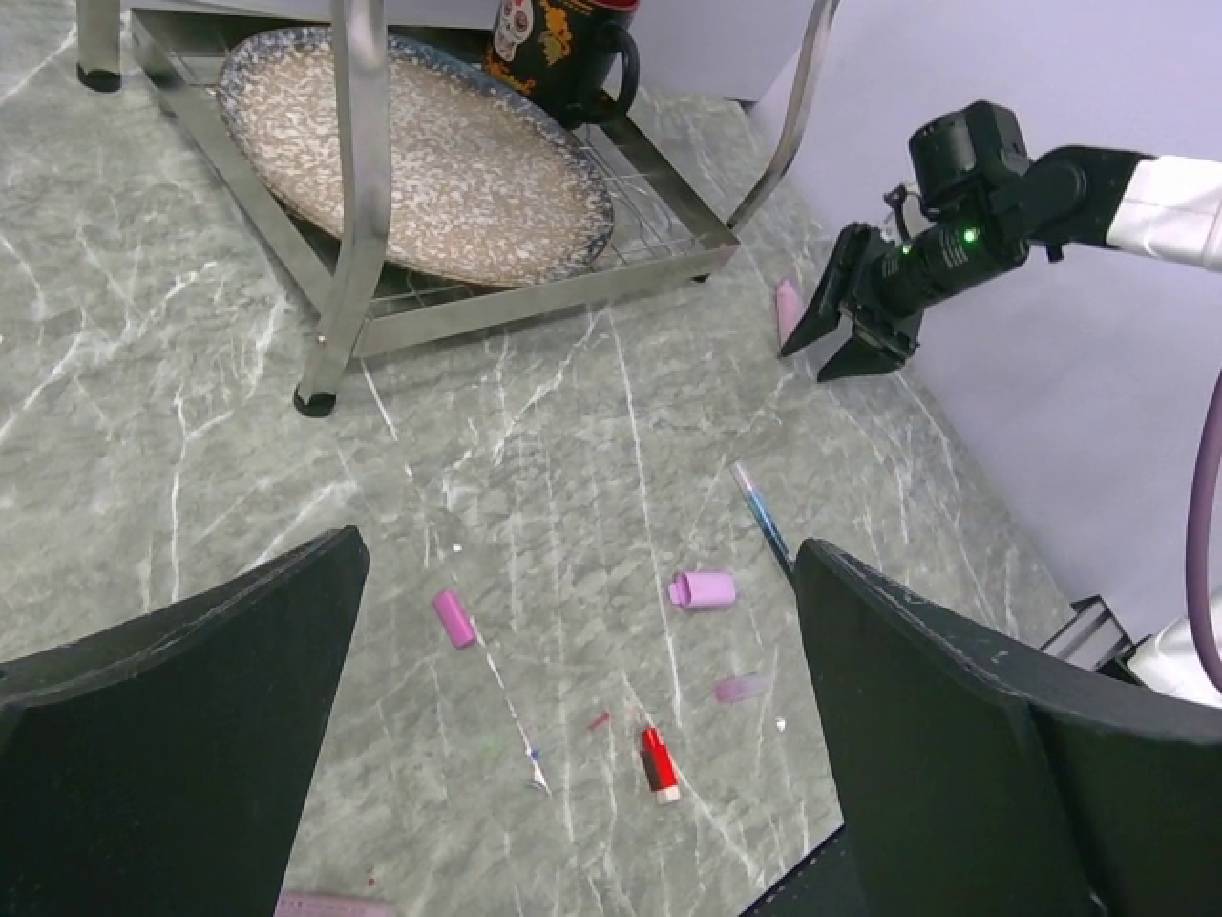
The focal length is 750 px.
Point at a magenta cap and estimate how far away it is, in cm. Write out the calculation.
Pixel: (694, 591)
Opposite edges: (669, 590), (734, 590)
Size in pixels = 734 − 669 = 65 px
Real size ≈ 4.4 cm
Distance from the camera = focal length × real size ÷ size in pixels = 750 × 4.4 ÷ 65 = 50.8 cm
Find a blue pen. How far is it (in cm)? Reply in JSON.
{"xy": [753, 497], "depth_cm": 58.5}
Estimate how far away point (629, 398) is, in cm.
57.5
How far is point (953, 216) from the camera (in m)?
0.541
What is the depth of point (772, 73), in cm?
92.1
